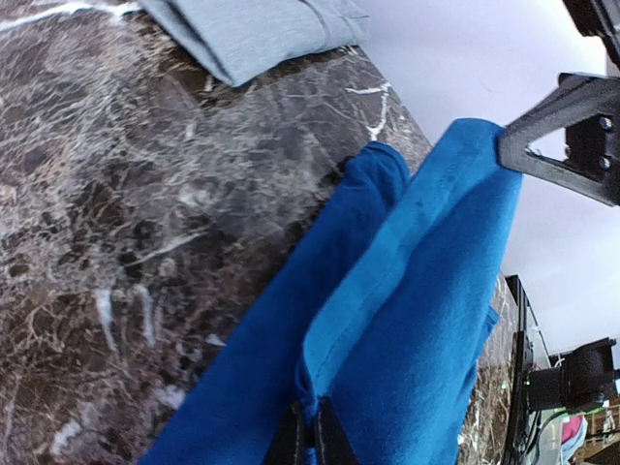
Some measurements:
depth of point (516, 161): 140 mm
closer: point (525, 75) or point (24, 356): Point (24, 356)
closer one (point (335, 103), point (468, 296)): Point (468, 296)
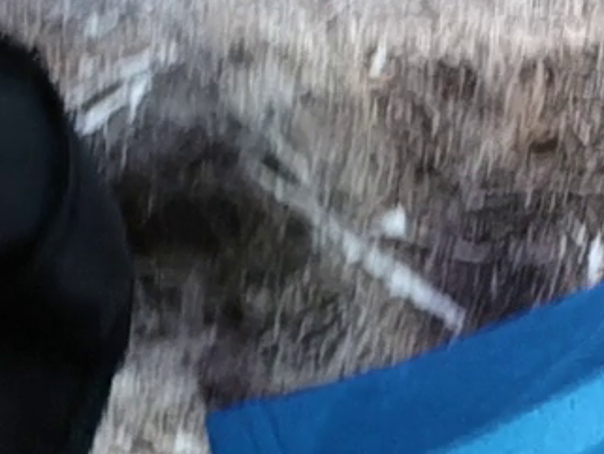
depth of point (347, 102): 212 mm
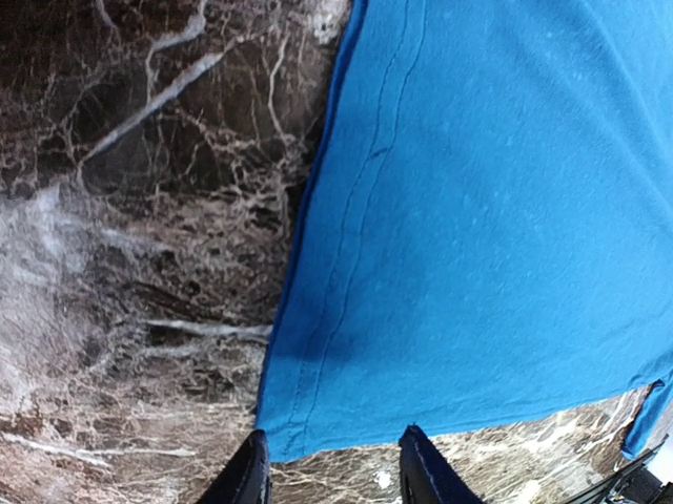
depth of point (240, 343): 105 mm
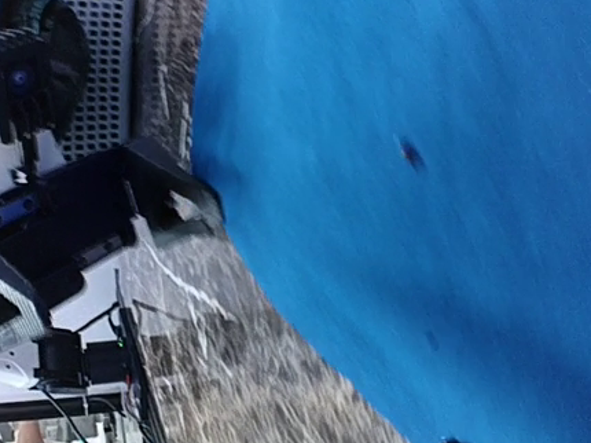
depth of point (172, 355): 378 mm
